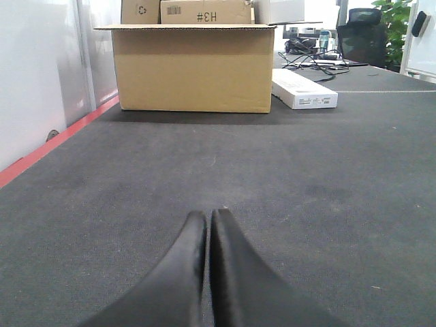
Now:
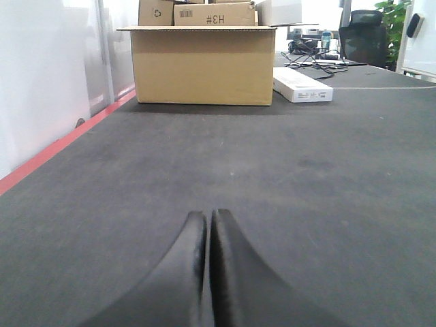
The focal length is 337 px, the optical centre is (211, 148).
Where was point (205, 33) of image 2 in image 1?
[195, 32]
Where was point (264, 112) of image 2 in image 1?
[262, 121]
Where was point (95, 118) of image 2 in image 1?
[71, 129]
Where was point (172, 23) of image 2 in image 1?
[159, 21]
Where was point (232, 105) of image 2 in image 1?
[226, 113]
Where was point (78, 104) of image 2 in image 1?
[50, 114]
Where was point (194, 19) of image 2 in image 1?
[183, 16]
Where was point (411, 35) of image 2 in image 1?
[417, 34]
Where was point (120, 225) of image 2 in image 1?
[73, 295]
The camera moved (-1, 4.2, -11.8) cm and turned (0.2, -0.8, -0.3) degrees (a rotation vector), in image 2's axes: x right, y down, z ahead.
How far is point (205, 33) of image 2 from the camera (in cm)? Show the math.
Match in image 1: (195, 32)
Lens distortion: small
Without the rotation = (195, 32) rotated by (-0.2, 0.8, 0.3) degrees = (200, 33)
Disparity in x = 200 − 205 = -5 px, too small to triangulate
Depth ≈ 103.6 cm
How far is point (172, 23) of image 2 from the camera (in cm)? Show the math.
Match in image 1: (159, 21)
Lens distortion: small
Without the rotation = (159, 21) rotated by (-0.2, 0.8, 0.3) degrees = (165, 22)
Disparity in x = 165 − 172 = -7 px, too small to triangulate
Depth ≈ 113.7 cm
